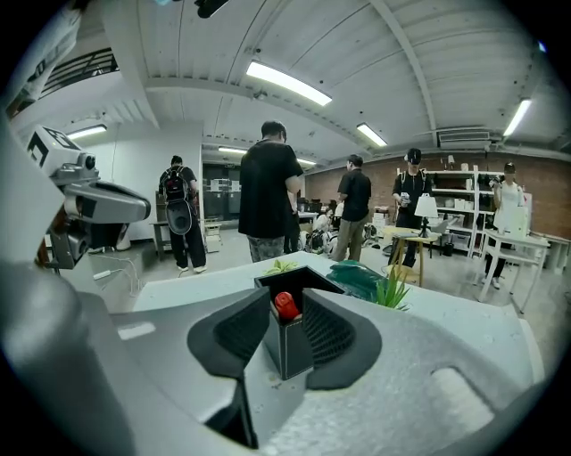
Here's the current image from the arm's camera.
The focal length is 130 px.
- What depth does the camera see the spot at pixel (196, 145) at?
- 236.1cm
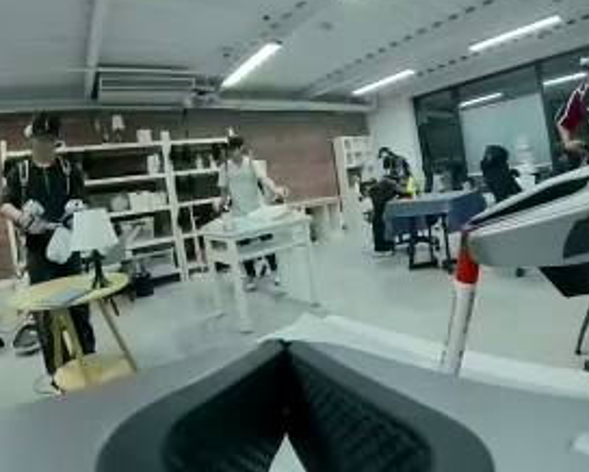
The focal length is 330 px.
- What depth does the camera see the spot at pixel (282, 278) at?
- 319.8cm
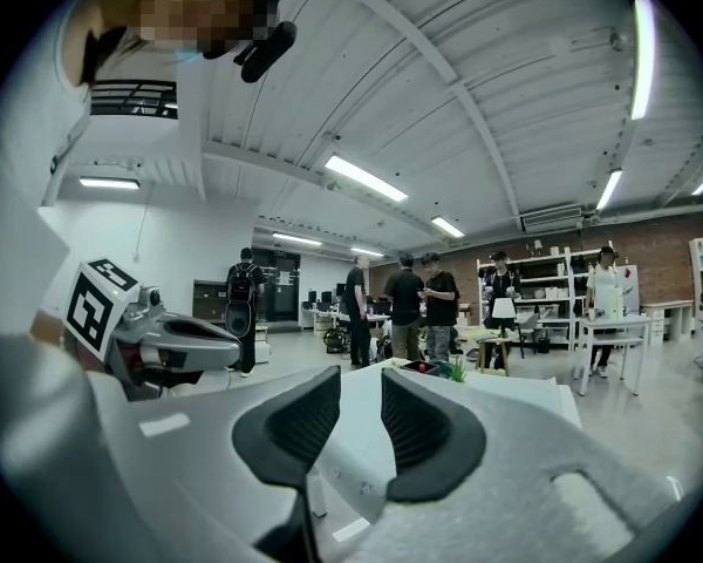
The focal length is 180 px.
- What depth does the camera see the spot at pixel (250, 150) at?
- 174.0cm
